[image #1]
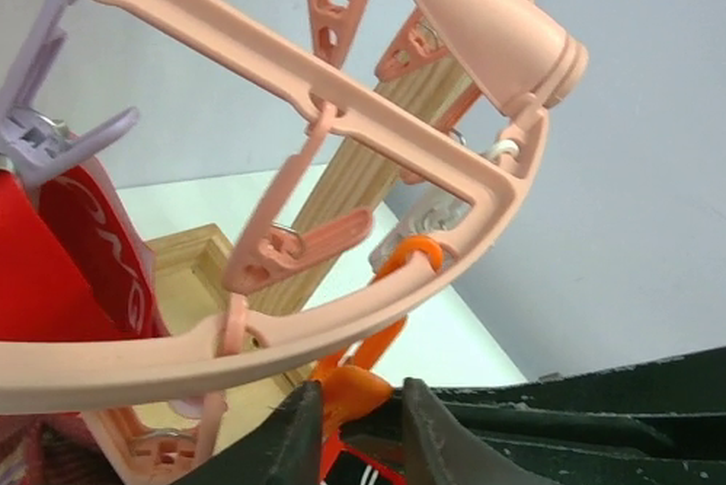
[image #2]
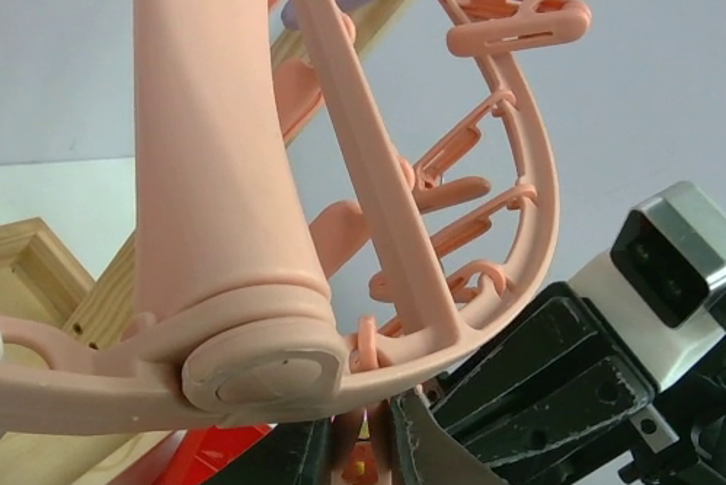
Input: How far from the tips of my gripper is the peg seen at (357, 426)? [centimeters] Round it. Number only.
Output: 2
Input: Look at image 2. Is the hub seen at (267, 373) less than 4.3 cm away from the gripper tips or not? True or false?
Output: false
